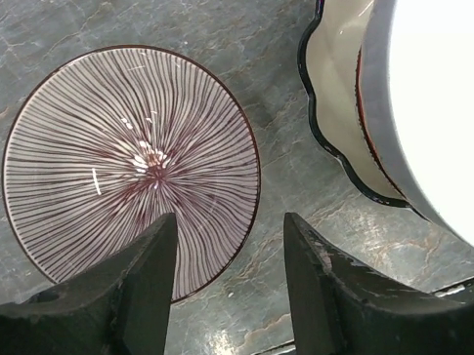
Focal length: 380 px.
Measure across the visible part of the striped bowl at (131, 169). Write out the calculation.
Actual size ≈ 12.0 cm
Edge pixels: (5, 149), (259, 189)
Size in pixels = √((259 - 5)² + (189 - 149)²) = 257 px
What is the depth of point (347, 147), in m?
0.171
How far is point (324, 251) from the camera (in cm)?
10.2
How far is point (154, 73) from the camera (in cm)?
18.5
